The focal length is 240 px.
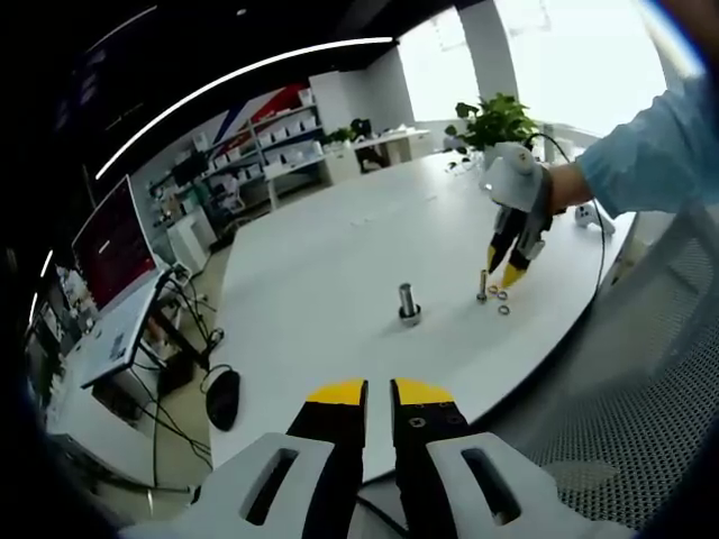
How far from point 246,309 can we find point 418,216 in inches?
20.73

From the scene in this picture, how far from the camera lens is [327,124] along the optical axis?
444.7 centimetres

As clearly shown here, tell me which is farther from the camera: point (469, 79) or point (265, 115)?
point (265, 115)

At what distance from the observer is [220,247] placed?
345.6 centimetres

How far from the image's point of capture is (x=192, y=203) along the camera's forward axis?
3.121 m

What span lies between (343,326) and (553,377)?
34.3 centimetres

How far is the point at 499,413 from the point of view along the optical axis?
0.222m

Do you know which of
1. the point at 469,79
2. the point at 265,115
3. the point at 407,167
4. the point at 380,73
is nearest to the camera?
the point at 407,167

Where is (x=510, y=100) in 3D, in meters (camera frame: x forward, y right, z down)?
(0.673, 0.576, -0.729)

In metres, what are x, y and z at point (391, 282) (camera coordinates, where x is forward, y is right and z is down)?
(0.460, 0.035, 0.016)

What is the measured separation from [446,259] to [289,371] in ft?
1.197

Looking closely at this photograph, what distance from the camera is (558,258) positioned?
1.260ft

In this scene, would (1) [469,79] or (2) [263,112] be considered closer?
(1) [469,79]

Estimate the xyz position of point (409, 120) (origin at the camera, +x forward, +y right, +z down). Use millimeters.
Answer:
(3898, 704, -2975)

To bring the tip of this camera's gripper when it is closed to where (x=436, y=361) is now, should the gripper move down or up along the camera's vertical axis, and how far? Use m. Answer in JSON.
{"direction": "down", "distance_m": 0.069}

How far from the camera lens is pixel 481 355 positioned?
0.290m

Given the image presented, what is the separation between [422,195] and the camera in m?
0.791

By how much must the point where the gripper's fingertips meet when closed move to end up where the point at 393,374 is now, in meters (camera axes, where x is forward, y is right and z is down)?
(0.182, 0.031, 0.087)

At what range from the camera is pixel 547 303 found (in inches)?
12.44

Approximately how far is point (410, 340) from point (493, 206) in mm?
509

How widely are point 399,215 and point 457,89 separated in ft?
11.432

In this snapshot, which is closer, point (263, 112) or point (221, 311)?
point (221, 311)

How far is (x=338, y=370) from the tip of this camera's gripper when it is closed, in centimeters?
23.3

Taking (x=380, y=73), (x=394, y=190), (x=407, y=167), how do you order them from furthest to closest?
(x=380, y=73)
(x=407, y=167)
(x=394, y=190)

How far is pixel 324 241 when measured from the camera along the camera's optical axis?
2.233 feet

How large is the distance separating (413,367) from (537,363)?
0.176 m

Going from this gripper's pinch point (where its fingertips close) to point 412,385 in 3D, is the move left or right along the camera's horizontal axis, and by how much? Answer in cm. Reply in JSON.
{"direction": "right", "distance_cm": 2.0}
